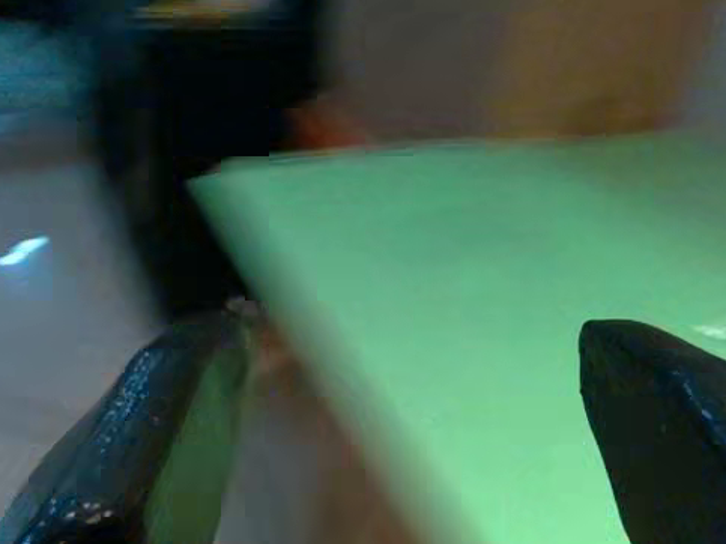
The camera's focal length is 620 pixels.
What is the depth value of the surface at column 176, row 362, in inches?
Depth: 3.0 inches.
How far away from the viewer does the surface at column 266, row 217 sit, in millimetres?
463 millimetres from the camera.
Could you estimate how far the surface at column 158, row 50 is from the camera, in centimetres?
About 79.0 centimetres from the camera.
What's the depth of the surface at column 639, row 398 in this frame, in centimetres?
Approximately 7.9 centimetres.
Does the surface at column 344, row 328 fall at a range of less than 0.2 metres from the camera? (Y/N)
N
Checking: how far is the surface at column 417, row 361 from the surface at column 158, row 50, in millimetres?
Estimated: 631 millimetres.
